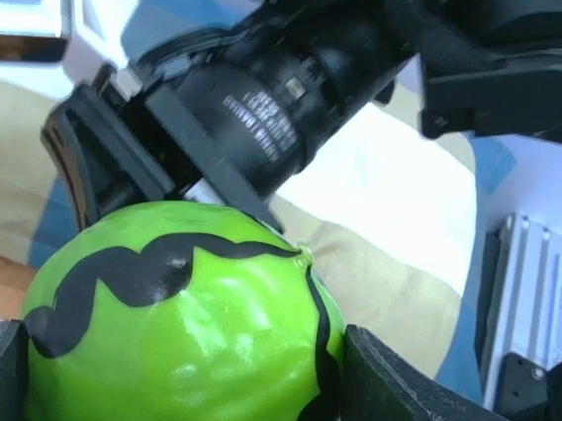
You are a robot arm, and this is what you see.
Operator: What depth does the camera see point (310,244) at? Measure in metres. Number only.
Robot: 0.528
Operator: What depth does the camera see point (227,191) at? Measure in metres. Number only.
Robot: 0.220
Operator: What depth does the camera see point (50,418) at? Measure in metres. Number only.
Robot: 0.123
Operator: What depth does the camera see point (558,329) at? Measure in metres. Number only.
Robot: 0.770
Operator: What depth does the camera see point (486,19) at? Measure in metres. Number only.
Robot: 0.239
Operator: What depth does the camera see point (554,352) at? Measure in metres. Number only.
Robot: 0.747
